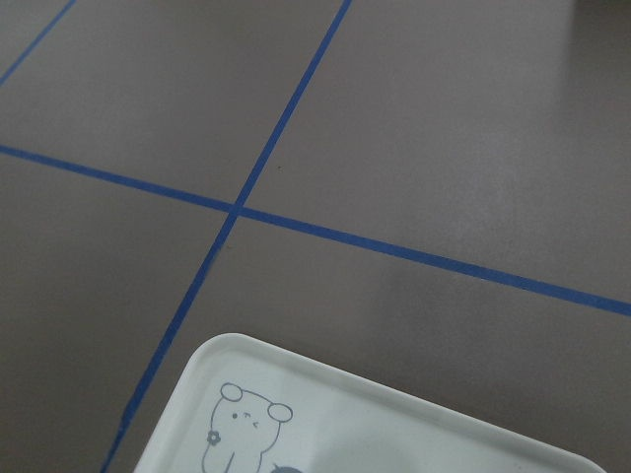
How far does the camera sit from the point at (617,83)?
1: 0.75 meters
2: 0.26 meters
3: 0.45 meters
3
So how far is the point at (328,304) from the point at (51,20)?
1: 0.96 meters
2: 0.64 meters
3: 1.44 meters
2
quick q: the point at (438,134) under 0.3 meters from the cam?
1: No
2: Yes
1
